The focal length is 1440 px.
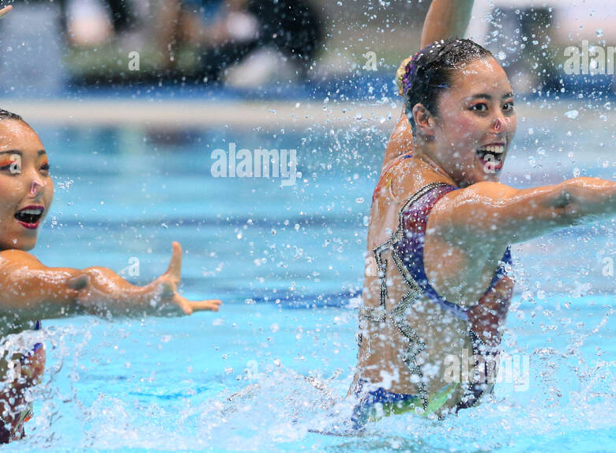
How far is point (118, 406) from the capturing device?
378cm

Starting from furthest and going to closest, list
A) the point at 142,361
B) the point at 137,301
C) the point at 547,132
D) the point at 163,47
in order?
the point at 163,47 > the point at 547,132 > the point at 142,361 > the point at 137,301

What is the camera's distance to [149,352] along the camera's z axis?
5.13 metres

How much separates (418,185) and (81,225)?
415 cm

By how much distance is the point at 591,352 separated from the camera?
191 inches

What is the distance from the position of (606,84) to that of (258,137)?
3998 mm

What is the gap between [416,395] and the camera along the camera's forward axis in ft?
10.9

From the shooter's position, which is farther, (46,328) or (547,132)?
(547,132)

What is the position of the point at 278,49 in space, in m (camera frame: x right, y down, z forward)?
(-0.25, -1.49, 12.09)

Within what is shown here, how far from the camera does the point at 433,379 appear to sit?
10.8 feet

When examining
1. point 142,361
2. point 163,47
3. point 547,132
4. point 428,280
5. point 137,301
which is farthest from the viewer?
point 163,47

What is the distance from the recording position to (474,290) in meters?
3.20

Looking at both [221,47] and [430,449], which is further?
[221,47]

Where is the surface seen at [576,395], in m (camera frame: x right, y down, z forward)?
(0.73, 0.46, 3.96)

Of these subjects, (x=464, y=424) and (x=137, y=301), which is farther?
(x=464, y=424)

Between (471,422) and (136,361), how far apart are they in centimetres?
184

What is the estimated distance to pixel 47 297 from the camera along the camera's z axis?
2757mm

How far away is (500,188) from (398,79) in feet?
1.76

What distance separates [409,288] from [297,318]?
7.34 feet

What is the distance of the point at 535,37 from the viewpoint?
12094 mm

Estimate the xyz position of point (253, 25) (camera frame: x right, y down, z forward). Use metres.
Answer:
(-0.45, -1.65, 11.84)

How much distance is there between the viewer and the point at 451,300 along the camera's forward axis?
126 inches

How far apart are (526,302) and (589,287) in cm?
43
